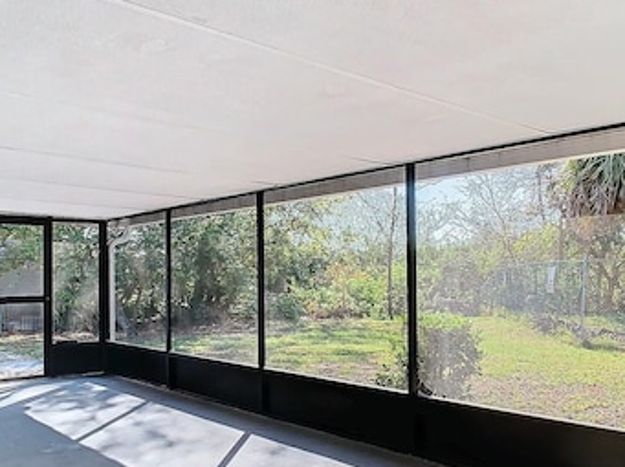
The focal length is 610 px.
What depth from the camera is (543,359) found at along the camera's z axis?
5872 millimetres

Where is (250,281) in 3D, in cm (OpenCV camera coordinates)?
(-80, 63, 782)

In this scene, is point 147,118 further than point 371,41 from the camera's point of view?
Yes

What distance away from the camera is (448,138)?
416cm

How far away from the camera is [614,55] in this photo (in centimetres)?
262

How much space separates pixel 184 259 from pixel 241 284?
0.90 metres

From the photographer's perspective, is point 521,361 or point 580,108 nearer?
point 580,108

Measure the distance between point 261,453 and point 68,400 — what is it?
3.27m

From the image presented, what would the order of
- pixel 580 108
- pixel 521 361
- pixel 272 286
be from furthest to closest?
1. pixel 272 286
2. pixel 521 361
3. pixel 580 108

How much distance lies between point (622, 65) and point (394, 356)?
4.46 metres

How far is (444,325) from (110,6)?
479cm

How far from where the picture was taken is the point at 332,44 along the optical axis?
247 cm

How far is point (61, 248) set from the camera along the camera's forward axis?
8.84 m

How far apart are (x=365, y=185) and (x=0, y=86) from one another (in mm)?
3177

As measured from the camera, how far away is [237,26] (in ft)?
7.52

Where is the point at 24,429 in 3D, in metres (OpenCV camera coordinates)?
(-2.70, 1.85, 5.61)

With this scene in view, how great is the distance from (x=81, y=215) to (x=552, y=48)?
7.36 m

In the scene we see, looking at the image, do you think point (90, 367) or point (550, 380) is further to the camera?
point (90, 367)

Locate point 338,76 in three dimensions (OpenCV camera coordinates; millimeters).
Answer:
(117, -708, 2854)

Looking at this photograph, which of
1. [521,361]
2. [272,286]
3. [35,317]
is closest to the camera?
[521,361]

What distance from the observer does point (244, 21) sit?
2.24 m

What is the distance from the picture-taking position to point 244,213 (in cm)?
747

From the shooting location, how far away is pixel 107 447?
501 centimetres
